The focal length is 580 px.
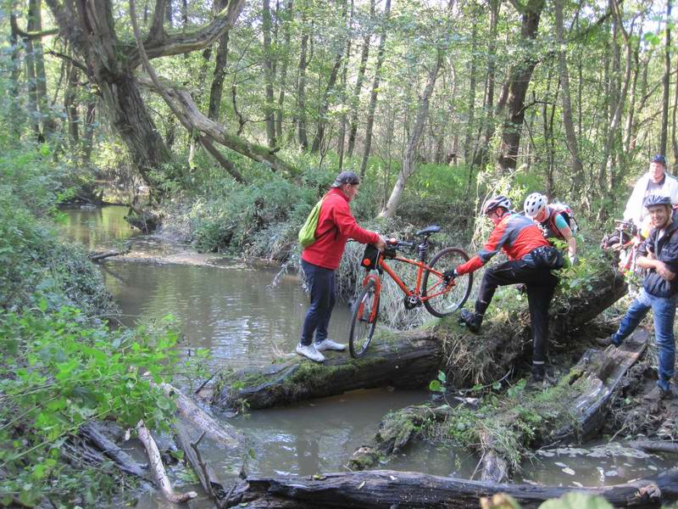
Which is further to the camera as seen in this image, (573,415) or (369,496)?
(573,415)

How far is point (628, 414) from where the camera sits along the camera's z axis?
584 centimetres

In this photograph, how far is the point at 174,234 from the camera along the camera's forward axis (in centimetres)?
1591

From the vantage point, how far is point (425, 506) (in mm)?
3816

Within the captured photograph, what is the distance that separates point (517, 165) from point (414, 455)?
11.0m

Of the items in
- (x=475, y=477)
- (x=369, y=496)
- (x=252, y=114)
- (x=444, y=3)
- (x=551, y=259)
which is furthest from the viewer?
(x=252, y=114)

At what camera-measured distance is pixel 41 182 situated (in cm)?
699

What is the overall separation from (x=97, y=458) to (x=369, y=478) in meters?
1.95

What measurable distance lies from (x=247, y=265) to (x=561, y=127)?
33.2 ft

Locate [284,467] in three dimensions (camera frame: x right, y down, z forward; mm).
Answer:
(-464, 1809, 4934)

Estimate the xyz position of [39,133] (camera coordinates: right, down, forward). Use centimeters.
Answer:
(-496, -200, 962)

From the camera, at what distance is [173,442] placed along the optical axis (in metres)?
4.96

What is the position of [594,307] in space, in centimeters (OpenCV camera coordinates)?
(305, 63, 694)

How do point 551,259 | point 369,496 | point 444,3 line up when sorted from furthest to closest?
point 444,3
point 551,259
point 369,496

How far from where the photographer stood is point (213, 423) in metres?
5.27

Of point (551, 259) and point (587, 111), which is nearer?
point (551, 259)

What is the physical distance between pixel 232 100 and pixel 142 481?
19912 mm

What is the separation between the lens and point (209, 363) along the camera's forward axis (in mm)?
7031

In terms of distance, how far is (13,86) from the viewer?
727 cm

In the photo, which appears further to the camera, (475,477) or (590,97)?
(590,97)

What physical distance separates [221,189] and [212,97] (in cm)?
622

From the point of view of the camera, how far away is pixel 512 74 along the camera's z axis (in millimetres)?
13219

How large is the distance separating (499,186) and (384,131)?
6.07m
